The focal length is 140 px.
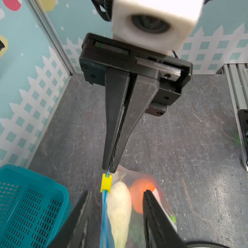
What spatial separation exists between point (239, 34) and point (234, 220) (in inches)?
21.16

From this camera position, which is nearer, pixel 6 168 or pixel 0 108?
pixel 6 168

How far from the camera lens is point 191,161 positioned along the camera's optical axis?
439mm

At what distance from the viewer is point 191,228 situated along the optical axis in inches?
14.45

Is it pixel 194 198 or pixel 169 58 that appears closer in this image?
pixel 169 58

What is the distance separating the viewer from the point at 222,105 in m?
0.51

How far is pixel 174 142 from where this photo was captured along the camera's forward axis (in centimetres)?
47.5

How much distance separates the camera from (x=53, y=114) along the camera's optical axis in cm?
61.3

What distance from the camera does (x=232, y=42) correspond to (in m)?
0.52

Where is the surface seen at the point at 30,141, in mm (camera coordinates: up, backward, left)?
(-68, -558, 391)

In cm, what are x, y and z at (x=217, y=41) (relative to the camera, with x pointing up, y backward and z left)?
(28.2, -51.9, -34.0)

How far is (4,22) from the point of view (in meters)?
0.42

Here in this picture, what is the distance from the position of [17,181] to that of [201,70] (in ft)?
2.71

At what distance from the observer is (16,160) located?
0.51 metres

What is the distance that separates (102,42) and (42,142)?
0.55 meters

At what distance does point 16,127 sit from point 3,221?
0.28 m

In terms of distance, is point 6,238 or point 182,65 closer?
point 182,65
